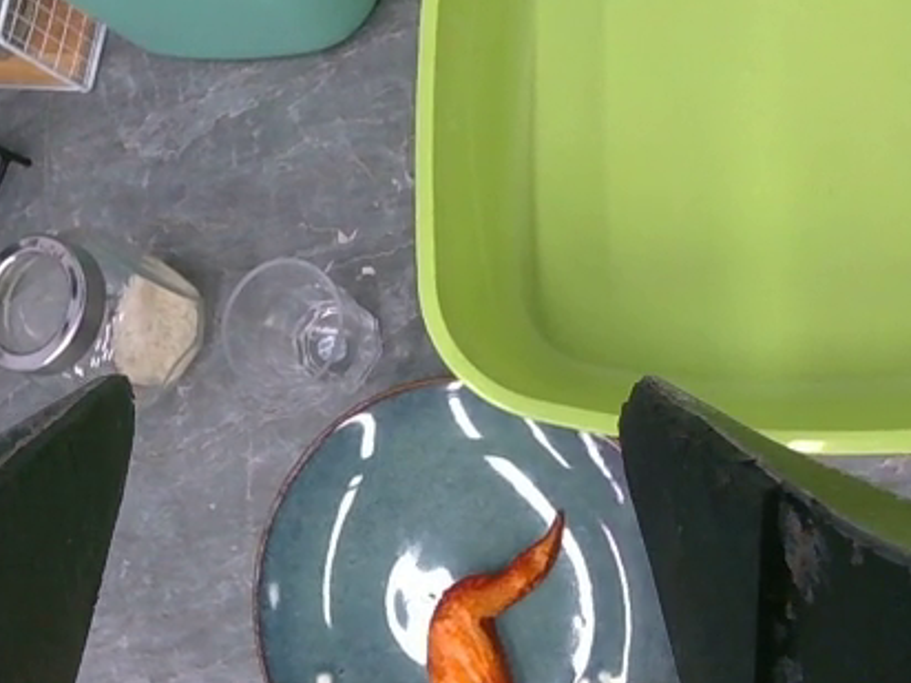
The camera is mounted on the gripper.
### Would turning the camera right swing it toward or away from the lime-green tub at <759, 49>?
Toward

### If a curtain were drawn across the photo starting from the left edge, would the lime-green tub at <759, 49> be hidden before the centre is?
No

